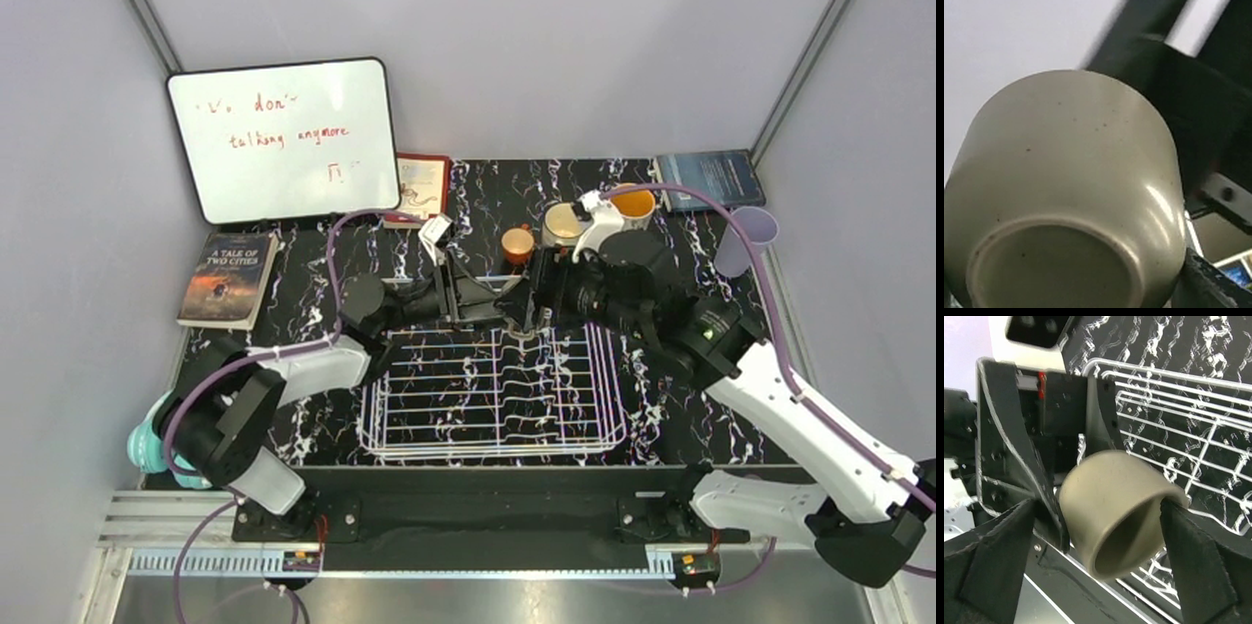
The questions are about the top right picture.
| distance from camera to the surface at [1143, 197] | 115 mm. |
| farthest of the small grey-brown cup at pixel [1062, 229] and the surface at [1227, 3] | The surface at [1227, 3]. |
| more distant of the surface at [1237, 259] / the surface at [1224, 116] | The surface at [1237, 259]. |
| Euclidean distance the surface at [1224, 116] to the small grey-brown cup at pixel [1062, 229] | 116 mm. |
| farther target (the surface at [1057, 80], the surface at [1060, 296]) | The surface at [1057, 80]. |
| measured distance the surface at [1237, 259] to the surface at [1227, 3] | 4295 mm. |
